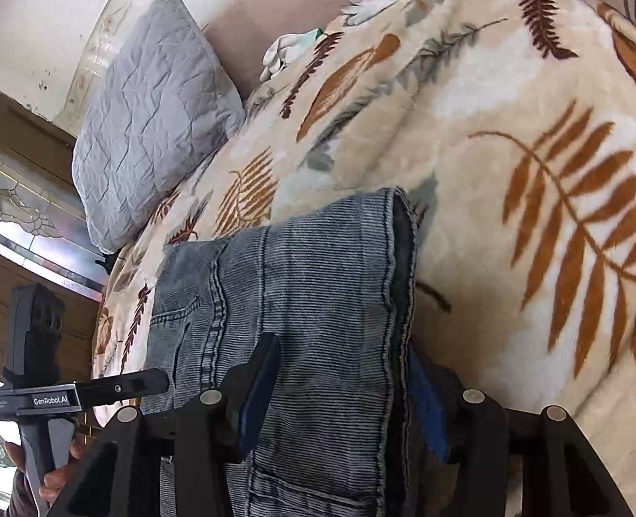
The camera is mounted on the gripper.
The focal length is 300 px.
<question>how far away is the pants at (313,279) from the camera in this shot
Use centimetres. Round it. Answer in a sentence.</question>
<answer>I'd say 14 cm.</answer>
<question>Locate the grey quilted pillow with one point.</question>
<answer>(153,124)</answer>
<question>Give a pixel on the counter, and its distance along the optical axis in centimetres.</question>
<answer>No counter in view, so I can't say.</answer>
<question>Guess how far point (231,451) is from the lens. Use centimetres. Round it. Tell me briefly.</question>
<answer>Looks like 6 cm.</answer>
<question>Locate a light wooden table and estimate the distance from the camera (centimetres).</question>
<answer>I can't tell, because I don't see any light wooden table.</answer>
